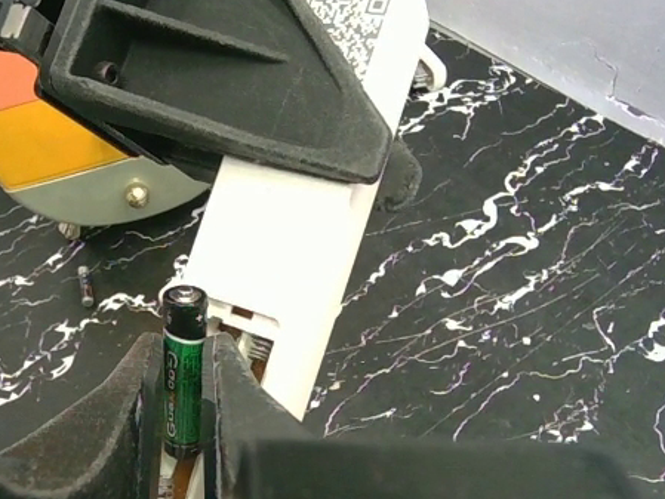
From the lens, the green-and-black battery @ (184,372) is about 14.1 centimeters away.
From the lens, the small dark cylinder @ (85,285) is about 57.4 centimeters away.
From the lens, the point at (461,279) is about 57.1 centimeters away.
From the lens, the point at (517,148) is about 67.0 centimeters away.
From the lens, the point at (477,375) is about 51.4 centimeters away.
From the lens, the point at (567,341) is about 53.2 centimeters away.
